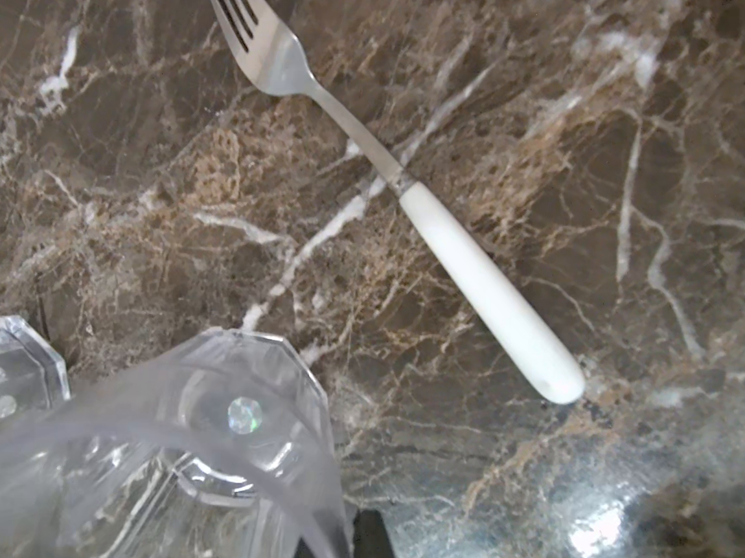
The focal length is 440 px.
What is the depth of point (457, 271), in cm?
14.1
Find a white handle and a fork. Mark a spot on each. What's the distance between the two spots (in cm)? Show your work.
White handle: pixel (528, 339), depth ≈ 13.6 cm
Fork: pixel (265, 45), depth ≈ 13.5 cm
Gap in the image plane ≈ 11.9 cm
Depth gap = 13.6 - 13.5 = 0.1 cm
Straight-line distance = √(gap in the image plane² + depth gap²) = √(11.9² + 0.1²) = 11.9 cm
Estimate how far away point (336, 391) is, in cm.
16.2
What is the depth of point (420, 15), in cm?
14.1
